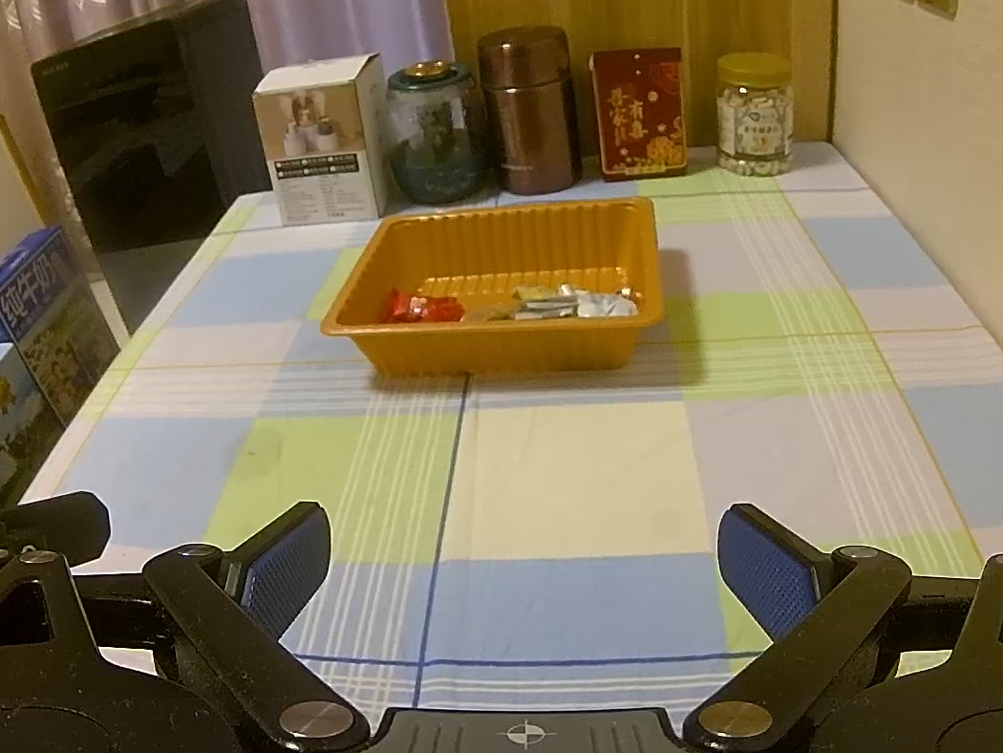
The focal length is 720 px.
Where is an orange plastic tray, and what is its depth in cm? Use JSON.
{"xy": [498, 354], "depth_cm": 57.0}
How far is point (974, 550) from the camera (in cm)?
37.6
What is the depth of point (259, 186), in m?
1.197
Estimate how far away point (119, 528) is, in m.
0.475
